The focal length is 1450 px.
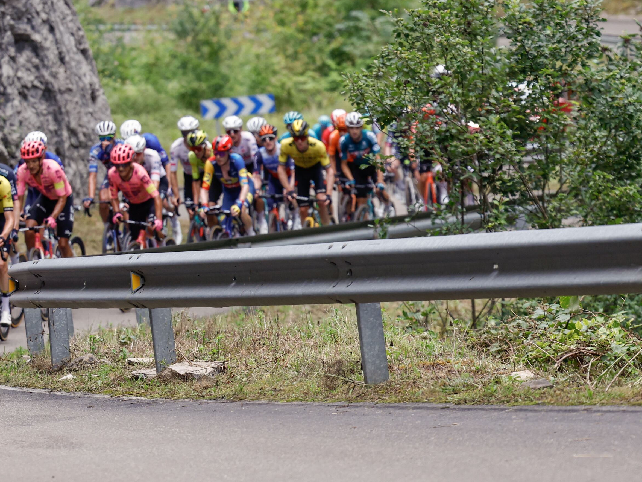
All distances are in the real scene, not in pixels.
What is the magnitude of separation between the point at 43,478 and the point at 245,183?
1260 centimetres

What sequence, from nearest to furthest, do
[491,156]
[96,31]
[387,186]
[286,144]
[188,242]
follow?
[491,156] < [188,242] < [286,144] < [387,186] < [96,31]

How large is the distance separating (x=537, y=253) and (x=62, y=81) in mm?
26180

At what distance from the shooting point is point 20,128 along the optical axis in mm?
30310

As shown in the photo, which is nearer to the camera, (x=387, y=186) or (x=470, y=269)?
(x=470, y=269)

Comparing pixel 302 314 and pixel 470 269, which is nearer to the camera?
pixel 470 269

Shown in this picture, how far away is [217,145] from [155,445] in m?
12.4

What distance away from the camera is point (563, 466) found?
639 centimetres

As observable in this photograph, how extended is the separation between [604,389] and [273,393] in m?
2.05

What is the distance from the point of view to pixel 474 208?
557 inches

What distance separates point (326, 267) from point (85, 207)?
9.18 metres

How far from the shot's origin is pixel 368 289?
8.72m

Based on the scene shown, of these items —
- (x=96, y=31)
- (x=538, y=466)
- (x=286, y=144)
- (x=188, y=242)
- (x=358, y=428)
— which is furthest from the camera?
(x=96, y=31)

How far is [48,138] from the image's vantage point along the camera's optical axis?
32.1 meters

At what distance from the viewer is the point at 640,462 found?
635 cm

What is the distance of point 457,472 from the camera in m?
6.44

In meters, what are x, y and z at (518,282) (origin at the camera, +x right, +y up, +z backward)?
(1.08, -0.23, -8.14)

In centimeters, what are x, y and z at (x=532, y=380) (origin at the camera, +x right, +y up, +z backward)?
(125, -83, -881)

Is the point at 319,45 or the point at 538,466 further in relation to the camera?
the point at 319,45

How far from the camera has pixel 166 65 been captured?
47103mm

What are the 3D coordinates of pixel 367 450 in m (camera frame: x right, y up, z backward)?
(0.22, -1.01, -7.12)

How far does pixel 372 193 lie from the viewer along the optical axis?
892 inches

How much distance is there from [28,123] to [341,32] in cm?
2158
